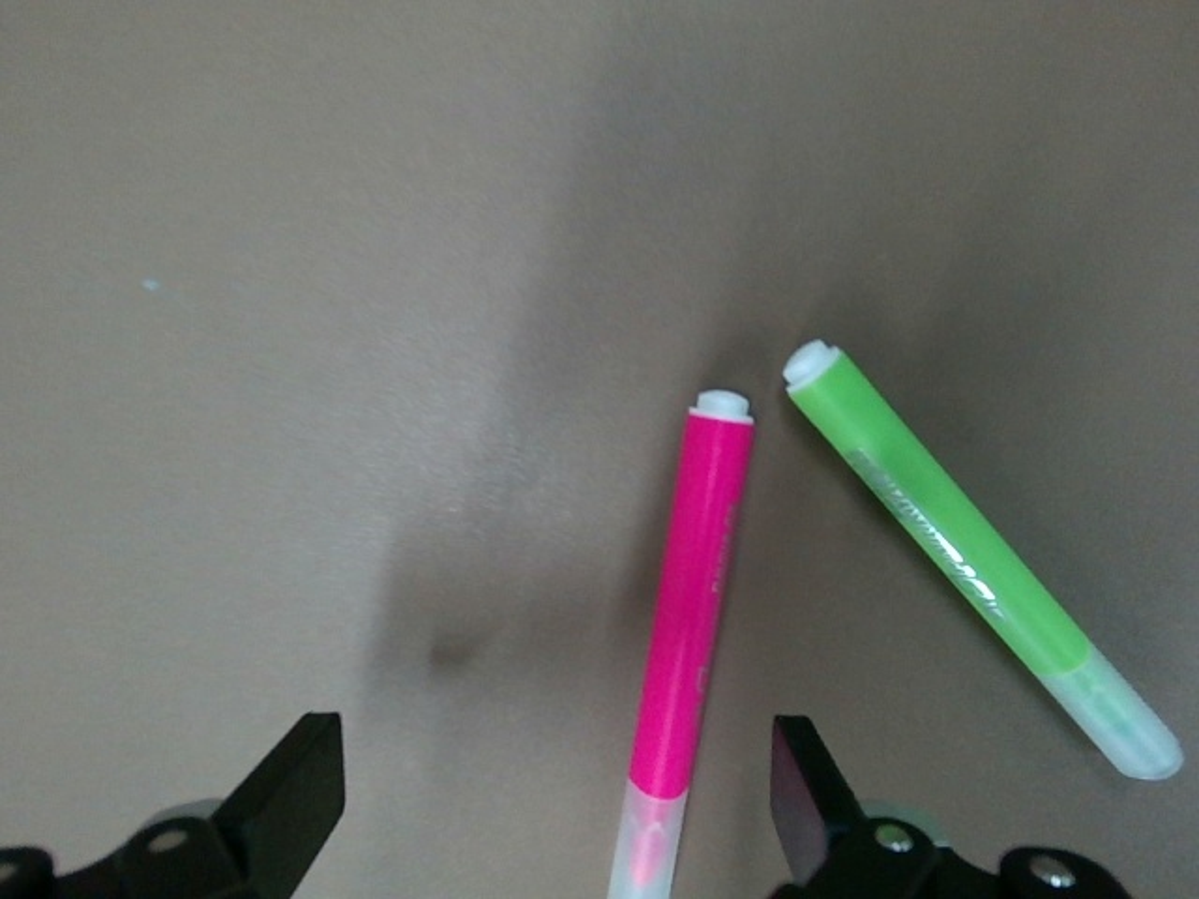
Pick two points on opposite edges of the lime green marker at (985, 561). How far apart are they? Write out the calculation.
Real span ≈ 1.5 cm
Endpoints: (956, 587), (1007, 543)
Span in the image = √((1007 − 956)² + (587 − 543)²) = 67 px
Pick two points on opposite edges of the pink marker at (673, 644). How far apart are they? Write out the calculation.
Real span ≈ 1.4 cm
Endpoints: (650, 641), (710, 651)
Span in the image = √((710 − 650)² + (651 − 641)²) = 61 px
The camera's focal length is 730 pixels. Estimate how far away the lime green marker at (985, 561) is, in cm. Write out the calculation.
Distance = focal length × real span ÷ span in the image = 730 × 1.5 ÷ 67 = 16.3 cm
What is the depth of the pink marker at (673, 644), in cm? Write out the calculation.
Distance = focal length × real span ÷ span in the image = 730 × 1.4 ÷ 61 = 16.8 cm
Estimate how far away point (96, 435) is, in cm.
18.0
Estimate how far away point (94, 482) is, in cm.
18.1
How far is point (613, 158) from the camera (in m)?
0.17
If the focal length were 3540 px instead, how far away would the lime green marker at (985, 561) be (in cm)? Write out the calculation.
Distance = focal length × real span ÷ span in the image = 3540 × 1.5 ÷ 67 = 79.3 cm
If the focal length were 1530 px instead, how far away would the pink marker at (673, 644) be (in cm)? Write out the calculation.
Distance = focal length × real span ÷ span in the image = 1530 × 1.4 ÷ 61 = 35.1 cm
